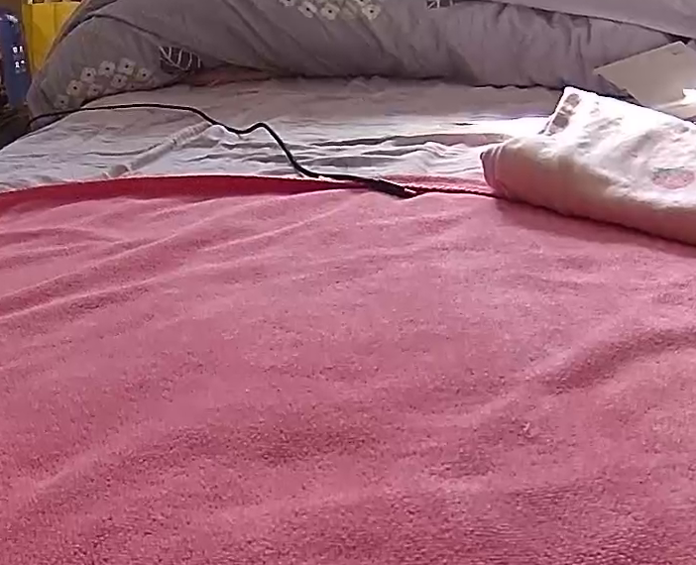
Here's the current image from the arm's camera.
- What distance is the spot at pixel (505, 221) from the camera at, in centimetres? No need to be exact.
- Roughly 40 centimetres from the viewpoint.
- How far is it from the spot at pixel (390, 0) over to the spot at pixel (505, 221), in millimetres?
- About 656 millimetres apart.
